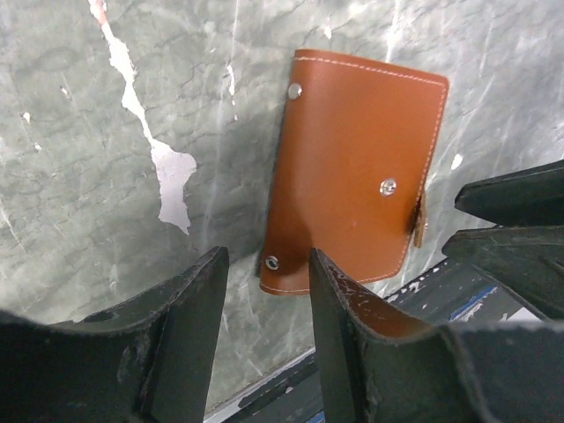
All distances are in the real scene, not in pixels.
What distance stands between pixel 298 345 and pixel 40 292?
123 mm

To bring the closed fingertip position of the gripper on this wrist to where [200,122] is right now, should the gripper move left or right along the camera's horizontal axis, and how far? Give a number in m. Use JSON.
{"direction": "left", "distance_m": 0.032}

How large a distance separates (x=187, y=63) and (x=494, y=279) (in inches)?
6.13

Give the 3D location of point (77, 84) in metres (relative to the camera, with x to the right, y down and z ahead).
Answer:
(-0.064, -0.041, 0.108)

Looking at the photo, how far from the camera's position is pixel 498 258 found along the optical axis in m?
0.146

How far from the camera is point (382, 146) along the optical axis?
0.153 metres

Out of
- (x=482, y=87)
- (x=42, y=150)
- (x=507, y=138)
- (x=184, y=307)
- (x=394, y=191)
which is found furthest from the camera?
(x=507, y=138)

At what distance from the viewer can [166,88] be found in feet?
0.397

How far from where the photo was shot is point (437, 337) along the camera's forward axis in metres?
0.034

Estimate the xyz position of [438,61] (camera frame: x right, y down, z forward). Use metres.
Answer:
(0.084, -0.081, 0.182)

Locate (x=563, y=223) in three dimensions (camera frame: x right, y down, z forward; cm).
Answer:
(12.9, 0.4, 15.6)

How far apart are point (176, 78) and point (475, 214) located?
0.154 meters

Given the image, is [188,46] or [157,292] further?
[188,46]

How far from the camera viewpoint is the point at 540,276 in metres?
0.141

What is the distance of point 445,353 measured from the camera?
0.107ft

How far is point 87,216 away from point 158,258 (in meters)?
0.032

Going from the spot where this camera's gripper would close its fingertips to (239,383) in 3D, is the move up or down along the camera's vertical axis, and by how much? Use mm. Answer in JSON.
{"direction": "down", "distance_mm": 24}

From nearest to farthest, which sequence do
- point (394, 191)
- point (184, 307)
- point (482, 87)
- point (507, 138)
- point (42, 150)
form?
point (184, 307) < point (42, 150) < point (394, 191) < point (482, 87) < point (507, 138)

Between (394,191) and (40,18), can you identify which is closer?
(40,18)

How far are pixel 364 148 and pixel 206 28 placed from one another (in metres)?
0.078

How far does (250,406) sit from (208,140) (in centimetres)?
15.3

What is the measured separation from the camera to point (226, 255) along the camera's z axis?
0.476ft

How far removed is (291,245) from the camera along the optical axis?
0.500 feet

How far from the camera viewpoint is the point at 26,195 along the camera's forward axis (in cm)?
11.1

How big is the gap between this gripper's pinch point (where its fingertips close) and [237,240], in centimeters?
2.3

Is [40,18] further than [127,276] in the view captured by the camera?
No

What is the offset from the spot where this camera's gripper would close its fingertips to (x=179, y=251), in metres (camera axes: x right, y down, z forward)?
(-0.044, -0.003, -0.005)
